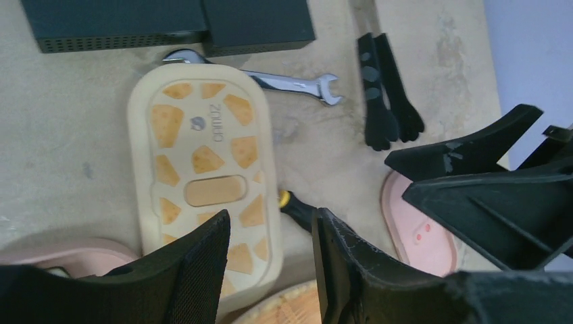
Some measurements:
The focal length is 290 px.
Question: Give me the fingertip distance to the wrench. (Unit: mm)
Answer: 173 mm.

